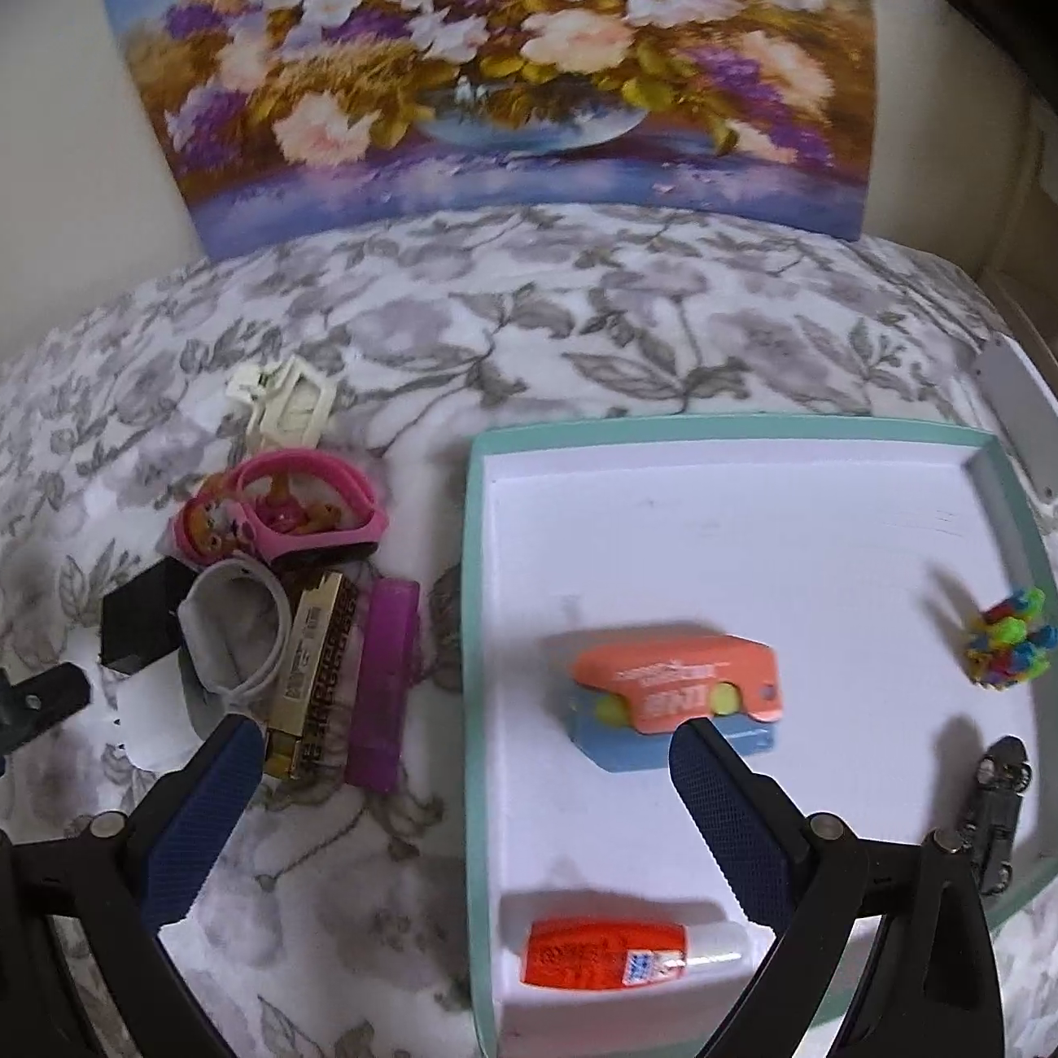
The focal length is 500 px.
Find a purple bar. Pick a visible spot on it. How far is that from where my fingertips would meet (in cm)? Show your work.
Where the fingertips would meet: at (466, 711), depth ≈ 12.9 cm
Purple bar: at (392, 608), depth ≈ 19.1 cm
Ahead = object depth - fingertip depth = 19.1 - 12.9 = 6.2 cm
Right of the fingertips ≈ -2.8 cm
Down from the fingertips ≈ -2.3 cm
Straight-line distance = sqrt(ahead^2 + right^2 + down^2) = sqrt(6.2^2 + (-2.8)^2 + (-2.3)^2) = 7.2 cm
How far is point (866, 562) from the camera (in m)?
0.167
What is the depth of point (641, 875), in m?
0.142
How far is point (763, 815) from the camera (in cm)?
6.8
